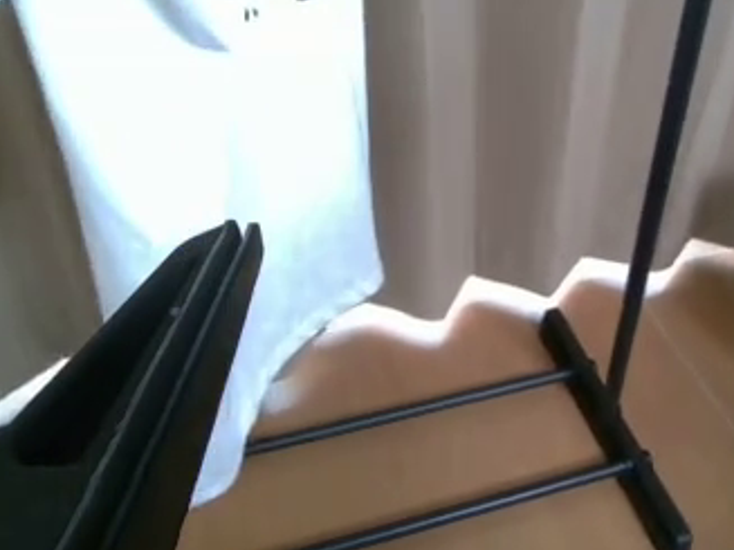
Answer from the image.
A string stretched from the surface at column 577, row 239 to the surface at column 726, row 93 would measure 302 millimeters.
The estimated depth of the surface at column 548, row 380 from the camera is 1030 millimeters.
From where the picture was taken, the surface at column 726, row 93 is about 982 millimeters away.
